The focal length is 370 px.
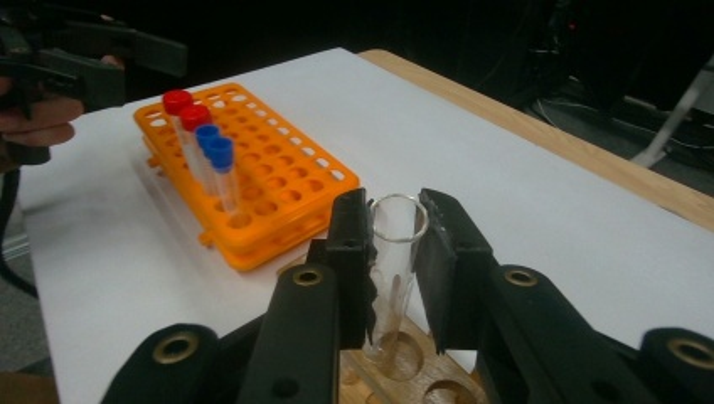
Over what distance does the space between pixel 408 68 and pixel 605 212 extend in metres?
0.41

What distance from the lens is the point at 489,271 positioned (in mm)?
72

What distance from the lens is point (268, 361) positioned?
5.0 cm

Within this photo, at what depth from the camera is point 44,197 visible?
0.35 meters

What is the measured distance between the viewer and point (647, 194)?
1.343 feet

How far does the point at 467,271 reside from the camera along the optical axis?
0.239 ft

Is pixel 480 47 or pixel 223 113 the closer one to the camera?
pixel 223 113

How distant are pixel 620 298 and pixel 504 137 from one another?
0.767ft

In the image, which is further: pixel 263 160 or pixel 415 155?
pixel 415 155

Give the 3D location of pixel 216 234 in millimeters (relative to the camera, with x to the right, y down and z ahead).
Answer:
(-104, 24, 274)

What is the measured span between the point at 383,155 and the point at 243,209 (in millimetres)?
194

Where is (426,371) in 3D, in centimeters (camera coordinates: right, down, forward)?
(3.1, 7.3, 15.8)

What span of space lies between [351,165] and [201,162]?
0.583 feet

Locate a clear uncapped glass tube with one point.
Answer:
[391, 260]

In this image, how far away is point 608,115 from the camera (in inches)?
59.67

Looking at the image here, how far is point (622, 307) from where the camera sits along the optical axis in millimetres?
281

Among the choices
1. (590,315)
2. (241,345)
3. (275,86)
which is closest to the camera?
(241,345)

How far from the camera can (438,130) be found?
18.31 inches
